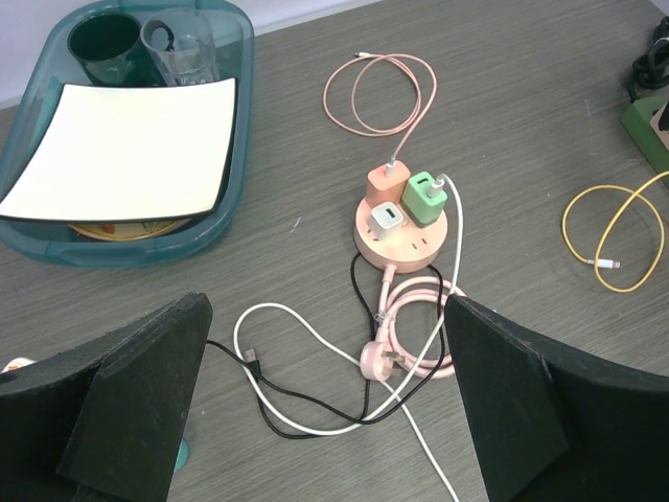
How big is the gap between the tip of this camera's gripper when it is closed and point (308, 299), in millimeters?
295

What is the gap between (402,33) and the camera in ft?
2.025

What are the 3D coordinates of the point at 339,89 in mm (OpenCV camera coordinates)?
(5, -228, 569)

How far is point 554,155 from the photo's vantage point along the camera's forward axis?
0.524m

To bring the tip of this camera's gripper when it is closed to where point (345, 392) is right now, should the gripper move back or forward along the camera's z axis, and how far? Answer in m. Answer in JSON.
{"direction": "forward", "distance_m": 0.251}

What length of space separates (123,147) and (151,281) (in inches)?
5.82

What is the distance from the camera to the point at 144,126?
45.9 centimetres

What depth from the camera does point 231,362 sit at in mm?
413

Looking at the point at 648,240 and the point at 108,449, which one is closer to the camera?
the point at 108,449

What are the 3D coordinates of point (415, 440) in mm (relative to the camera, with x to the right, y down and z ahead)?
(75, 176, 383)

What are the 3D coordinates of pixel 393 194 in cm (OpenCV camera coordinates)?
(6.0, -6.2, 42.8)

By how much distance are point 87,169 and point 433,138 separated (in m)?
0.406

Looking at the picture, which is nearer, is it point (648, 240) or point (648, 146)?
point (648, 240)

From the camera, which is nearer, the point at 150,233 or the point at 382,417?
the point at 382,417

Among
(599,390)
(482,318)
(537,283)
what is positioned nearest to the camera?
(599,390)

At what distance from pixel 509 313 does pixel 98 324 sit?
0.435m

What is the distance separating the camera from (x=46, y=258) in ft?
1.235

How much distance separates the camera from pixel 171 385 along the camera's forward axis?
116mm

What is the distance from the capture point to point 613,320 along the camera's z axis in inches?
17.01

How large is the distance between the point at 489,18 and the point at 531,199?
13.05 inches

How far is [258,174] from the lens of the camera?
1.671ft

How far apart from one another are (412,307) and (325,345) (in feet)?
0.328

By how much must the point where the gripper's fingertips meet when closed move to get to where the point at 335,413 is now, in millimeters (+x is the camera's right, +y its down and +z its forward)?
(3, 135, 243)

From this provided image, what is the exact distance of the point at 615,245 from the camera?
1.542 feet

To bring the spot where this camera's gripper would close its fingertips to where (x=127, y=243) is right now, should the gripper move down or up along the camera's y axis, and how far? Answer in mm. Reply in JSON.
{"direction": "up", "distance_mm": 28}

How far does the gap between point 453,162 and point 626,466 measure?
49.0 cm

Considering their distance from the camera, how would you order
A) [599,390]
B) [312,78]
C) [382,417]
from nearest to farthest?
1. [599,390]
2. [382,417]
3. [312,78]
